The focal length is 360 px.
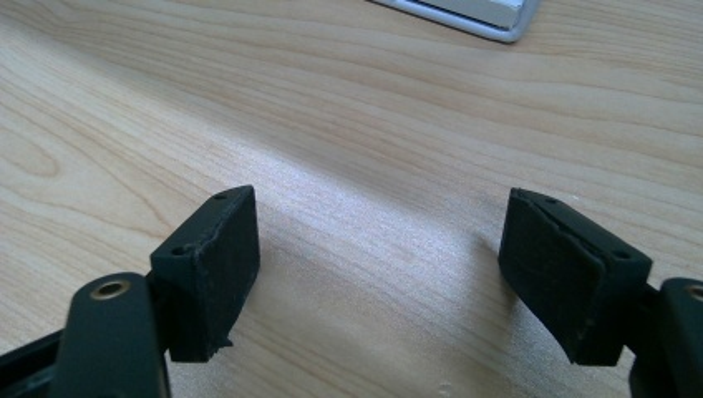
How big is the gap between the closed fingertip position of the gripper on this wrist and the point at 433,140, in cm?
3.6

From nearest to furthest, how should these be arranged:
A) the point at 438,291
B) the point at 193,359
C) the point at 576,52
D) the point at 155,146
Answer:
the point at 193,359 < the point at 438,291 < the point at 155,146 < the point at 576,52

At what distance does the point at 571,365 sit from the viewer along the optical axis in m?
0.092

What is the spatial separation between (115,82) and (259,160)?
0.070m

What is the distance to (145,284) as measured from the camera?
63mm

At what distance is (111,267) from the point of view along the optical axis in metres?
0.104

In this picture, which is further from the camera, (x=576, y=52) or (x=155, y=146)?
(x=576, y=52)

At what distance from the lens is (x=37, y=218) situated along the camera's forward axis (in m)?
0.111

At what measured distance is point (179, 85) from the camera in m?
0.137

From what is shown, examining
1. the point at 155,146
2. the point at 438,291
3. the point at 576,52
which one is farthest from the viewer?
the point at 576,52

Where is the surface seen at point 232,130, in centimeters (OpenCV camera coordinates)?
(-4.2, -2.4, 12.7)

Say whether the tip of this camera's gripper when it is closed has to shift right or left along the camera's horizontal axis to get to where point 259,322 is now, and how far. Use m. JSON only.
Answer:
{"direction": "left", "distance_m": 0.033}

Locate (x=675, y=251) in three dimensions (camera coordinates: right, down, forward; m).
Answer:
(0.097, 0.016, 0.107)

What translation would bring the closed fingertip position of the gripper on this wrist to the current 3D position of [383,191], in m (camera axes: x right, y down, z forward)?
(0.002, -0.009, 0.003)

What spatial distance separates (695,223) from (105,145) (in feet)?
0.635

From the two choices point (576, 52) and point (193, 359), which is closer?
point (193, 359)

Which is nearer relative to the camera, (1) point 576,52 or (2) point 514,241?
(2) point 514,241

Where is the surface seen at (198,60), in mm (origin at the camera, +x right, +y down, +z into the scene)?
(-61, -55, 143)

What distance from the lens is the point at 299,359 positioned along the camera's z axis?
93mm

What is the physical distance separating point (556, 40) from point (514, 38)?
2.0 centimetres

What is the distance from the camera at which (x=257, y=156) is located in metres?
0.122

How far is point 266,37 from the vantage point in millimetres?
149

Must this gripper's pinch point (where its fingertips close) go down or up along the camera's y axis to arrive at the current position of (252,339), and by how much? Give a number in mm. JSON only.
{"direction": "down", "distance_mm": 31}

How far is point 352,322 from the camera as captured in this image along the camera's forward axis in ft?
0.318

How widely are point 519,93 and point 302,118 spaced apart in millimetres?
82

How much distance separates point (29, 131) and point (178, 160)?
57 millimetres

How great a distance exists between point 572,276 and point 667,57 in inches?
5.44
